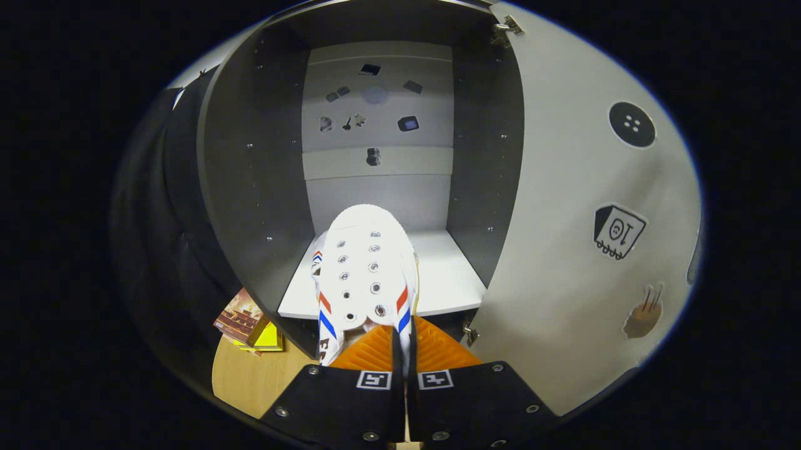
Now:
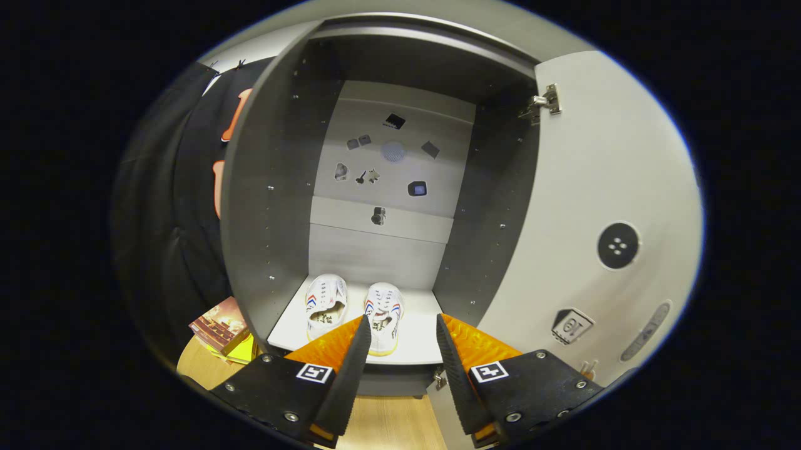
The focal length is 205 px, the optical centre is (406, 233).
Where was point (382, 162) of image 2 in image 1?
[366, 106]
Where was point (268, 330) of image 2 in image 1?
[278, 301]
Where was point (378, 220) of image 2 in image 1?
[373, 161]
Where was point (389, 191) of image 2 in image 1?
[379, 131]
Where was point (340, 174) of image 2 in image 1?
[325, 126]
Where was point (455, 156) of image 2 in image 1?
[441, 89]
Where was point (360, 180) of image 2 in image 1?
[347, 126]
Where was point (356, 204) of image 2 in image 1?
[347, 150]
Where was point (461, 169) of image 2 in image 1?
[450, 100]
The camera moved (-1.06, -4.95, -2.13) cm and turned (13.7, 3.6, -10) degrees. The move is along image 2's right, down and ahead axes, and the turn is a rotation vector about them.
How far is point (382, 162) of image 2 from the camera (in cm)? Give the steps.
Same point in image 1: (366, 106)
Lens distortion: too large to triangulate
Depth ≈ 44.4 cm
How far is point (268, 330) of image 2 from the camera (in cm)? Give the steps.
Same point in image 1: (278, 301)
Lens distortion: too large to triangulate
Depth ≈ 24.1 cm
